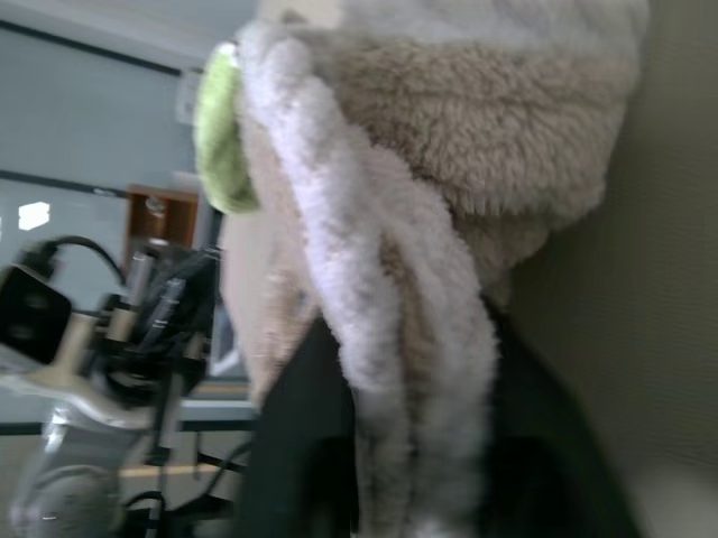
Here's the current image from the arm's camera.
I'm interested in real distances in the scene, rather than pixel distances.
Distance between pixel <100, 383> and pixel <439, 195> please
Use a full sentence. The 3D distance between pixel <100, 383> and pixel <439, 195> comes to 225mm.
Of pixel <672, 420> and pixel <100, 383>, which has the smaller depth? Use a full sentence. Of the two, pixel <672, 420> and pixel <100, 383>, the one nearest the camera is pixel <672, 420>.
If I'm looking through this camera, how far away is pixel <439, 195>? Use a full sentence. Looking through the camera, pixel <439, 195> is about 66mm away.
What's the camera's distance to pixel <447, 123>? Use a full sentence. The camera sees pixel <447, 123> at a depth of 68mm.
What depth does the camera see pixel <549, 189> at? Use a full sentence. From where the picture was taken, pixel <549, 189> is about 71mm away.
Quick one: depth of pixel <412, 101>? Use a full sentence. Pixel <412, 101> is at a depth of 69mm.
